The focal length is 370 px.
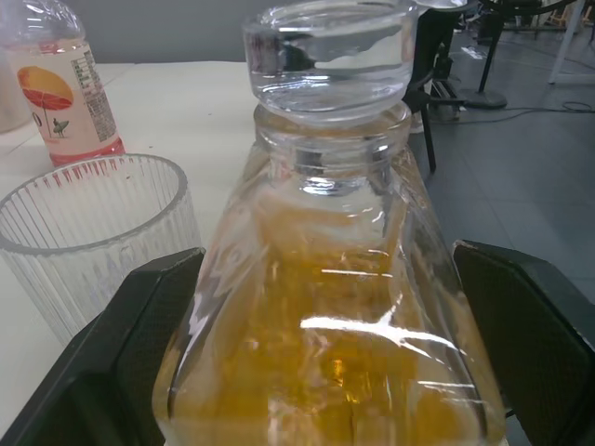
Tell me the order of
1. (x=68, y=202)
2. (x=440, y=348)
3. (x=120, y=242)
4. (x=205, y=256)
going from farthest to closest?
(x=68, y=202), (x=120, y=242), (x=205, y=256), (x=440, y=348)

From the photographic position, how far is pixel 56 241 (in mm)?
152

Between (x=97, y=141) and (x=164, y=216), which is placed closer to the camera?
(x=164, y=216)

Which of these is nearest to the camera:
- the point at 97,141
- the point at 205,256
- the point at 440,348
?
the point at 440,348

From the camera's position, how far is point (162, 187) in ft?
0.57

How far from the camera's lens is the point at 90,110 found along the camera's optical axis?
31.0 centimetres

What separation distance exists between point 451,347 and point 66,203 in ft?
0.53

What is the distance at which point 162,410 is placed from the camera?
61mm

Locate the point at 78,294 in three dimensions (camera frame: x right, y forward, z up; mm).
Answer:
(-81, 133, -27)

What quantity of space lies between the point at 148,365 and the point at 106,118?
1.056ft

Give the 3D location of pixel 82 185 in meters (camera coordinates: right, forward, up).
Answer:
(-0.098, 0.164, 0.016)

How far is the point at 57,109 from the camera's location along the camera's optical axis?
30.1 centimetres

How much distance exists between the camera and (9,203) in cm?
13.6

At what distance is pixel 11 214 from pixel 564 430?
6.83 inches

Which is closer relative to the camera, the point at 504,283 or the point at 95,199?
the point at 504,283

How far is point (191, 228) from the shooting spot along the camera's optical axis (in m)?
0.15

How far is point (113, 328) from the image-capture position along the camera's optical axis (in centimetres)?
6.1

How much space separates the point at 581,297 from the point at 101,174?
18.1cm

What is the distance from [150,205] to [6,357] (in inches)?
4.41

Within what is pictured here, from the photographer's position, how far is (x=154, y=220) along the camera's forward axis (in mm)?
129

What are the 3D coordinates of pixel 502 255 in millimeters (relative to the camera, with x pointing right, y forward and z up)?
(44, 78, -7)

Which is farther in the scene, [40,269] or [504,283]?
[40,269]

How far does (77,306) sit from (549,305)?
5.86 inches
